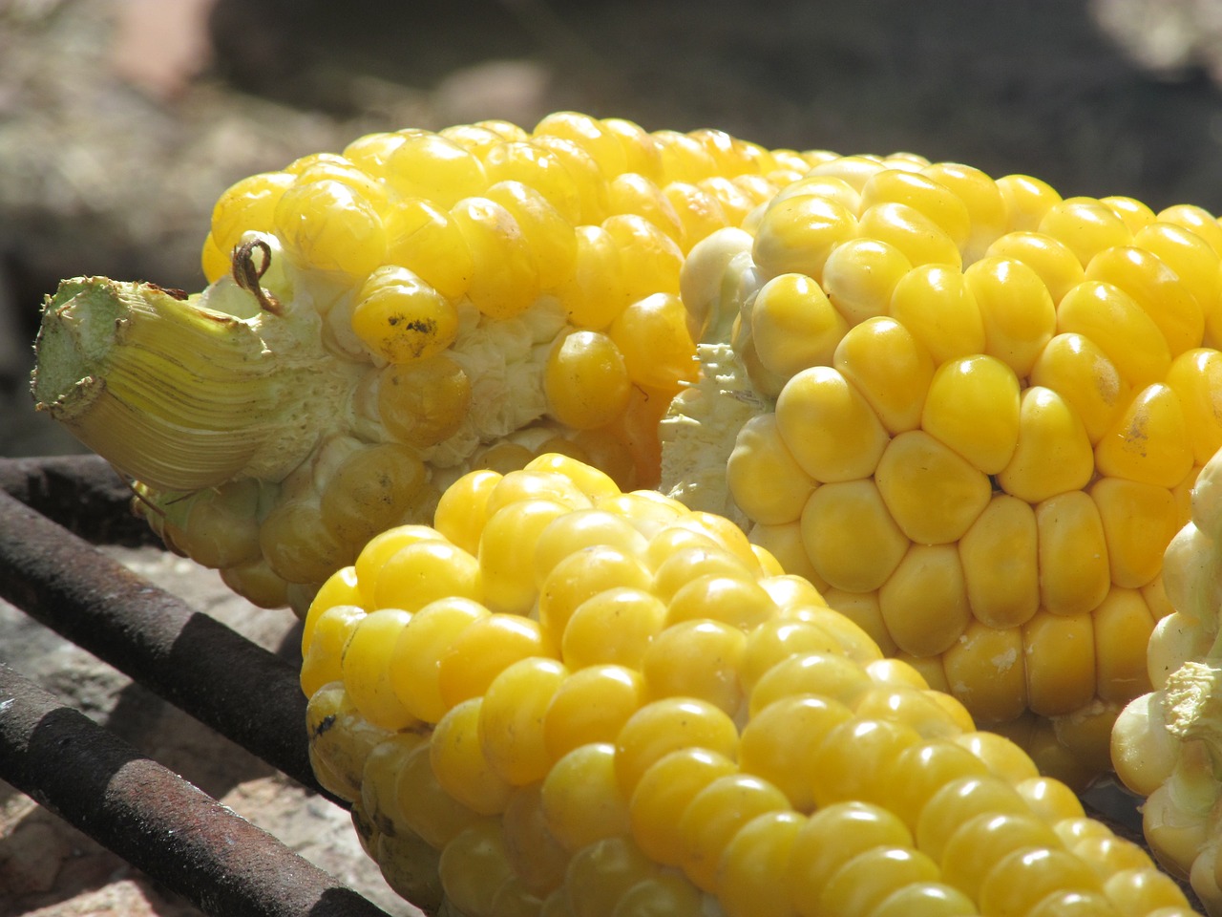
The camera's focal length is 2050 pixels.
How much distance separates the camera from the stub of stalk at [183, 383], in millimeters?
198
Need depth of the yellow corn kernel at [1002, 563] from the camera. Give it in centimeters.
18.2
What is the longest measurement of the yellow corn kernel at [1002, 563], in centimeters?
1.2
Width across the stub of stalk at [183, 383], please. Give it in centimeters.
2.1
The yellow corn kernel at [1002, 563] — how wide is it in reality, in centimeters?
0.7
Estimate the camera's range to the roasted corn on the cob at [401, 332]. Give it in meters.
0.201
